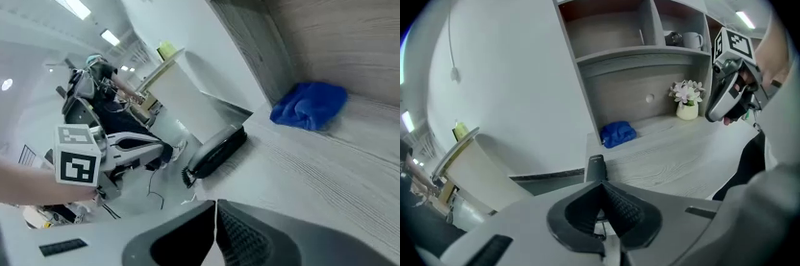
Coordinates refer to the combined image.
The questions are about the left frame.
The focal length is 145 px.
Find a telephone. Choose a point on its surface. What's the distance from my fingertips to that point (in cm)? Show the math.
Where the fingertips would meet: at (209, 199), depth ~ 10.7 cm
Telephone: at (217, 150), depth ~ 37.4 cm
Ahead = object depth - fingertip depth = 37.4 - 10.7 = 26.7 cm
Right of the fingertips ~ 0.4 cm
Down from the fingertips ~ -0.5 cm
Total distance = sqrt(ahead**2 + right**2 + down**2) = sqrt(26.7**2 + 0.4**2 + (-0.5)**2) = 26.7 cm
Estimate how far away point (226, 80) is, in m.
1.10
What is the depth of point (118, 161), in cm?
21.1
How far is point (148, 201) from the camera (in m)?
1.34
